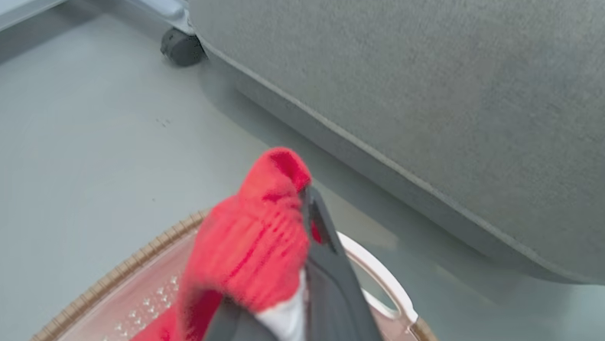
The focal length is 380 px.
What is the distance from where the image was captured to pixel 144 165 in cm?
46.3

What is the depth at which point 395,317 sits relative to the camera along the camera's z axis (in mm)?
258

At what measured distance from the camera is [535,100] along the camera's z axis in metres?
0.265

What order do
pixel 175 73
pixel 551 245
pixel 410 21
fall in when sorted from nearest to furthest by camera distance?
1. pixel 410 21
2. pixel 551 245
3. pixel 175 73

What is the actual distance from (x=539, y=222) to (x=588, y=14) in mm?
163

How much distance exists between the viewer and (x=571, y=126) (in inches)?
10.27

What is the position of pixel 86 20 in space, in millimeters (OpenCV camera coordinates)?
(-361, -252, 606)

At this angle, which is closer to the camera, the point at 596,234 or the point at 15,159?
the point at 596,234

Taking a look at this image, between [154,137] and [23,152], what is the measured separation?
0.524ft

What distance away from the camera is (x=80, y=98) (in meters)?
0.508

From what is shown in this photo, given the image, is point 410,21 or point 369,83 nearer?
point 410,21

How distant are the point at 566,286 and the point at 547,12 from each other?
1.183 ft

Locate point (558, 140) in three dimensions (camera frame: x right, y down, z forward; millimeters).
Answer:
(181, -21, 270)

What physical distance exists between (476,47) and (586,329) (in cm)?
37.3

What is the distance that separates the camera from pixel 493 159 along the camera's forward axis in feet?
1.003

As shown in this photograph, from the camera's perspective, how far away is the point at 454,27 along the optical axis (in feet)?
0.885

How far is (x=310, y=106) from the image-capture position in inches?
15.80

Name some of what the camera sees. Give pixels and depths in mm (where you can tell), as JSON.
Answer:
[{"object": "red fabric", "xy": [252, 250]}, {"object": "basket", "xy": [99, 288], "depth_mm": 231}]
